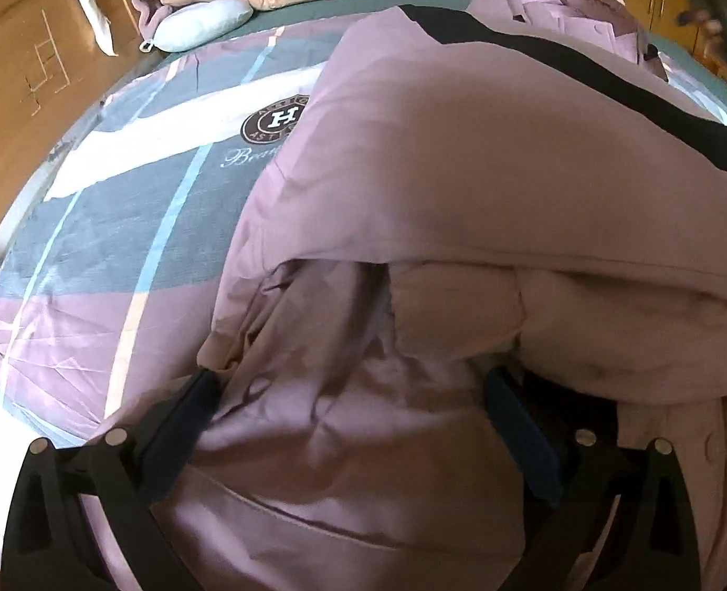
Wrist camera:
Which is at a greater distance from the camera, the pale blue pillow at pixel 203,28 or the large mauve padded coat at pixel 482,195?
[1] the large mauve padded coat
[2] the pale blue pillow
[2]
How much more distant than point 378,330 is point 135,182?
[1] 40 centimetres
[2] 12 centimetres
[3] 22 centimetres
[2]
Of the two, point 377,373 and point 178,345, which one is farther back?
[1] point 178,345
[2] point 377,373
[1]
